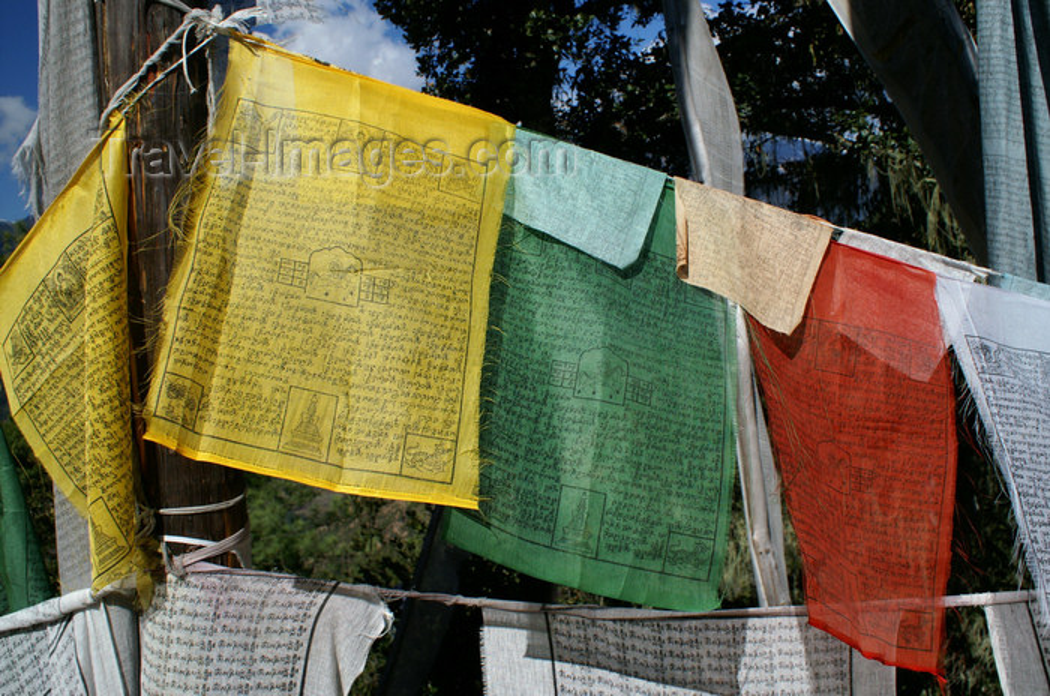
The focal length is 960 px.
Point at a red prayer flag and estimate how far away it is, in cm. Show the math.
Position in the image: (867, 453)
Edge pixels: (846, 246), (888, 663)
Size in pixels = √((888 − 846)² + (663 − 246)²) = 419 px
Real size ≈ 34.8 cm
Distance from the camera = focal length × real size / size in pixels = 960 × 34.8 / 419 = 79.7 cm
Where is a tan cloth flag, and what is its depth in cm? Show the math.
Position in the image: (749, 252)
Edge pixels: (675, 198), (809, 291)
Size in pixels = √((809 − 675)² + (291 − 198)²) = 163 px
Real size ≈ 13.5 cm
Distance from the camera = focal length × real size / size in pixels = 960 × 13.5 / 163 = 79.5 cm
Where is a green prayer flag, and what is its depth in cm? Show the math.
Position in the image: (605, 422)
Edge pixels: (584, 254), (623, 599)
Size in pixels = √((623 − 584)² + (599 − 254)²) = 347 px
Real size ≈ 26.8 cm
Distance from the camera = focal length × real size / size in pixels = 960 × 26.8 / 347 = 74.1 cm
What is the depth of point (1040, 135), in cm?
102.2
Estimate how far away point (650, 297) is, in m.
0.775
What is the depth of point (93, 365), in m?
0.673
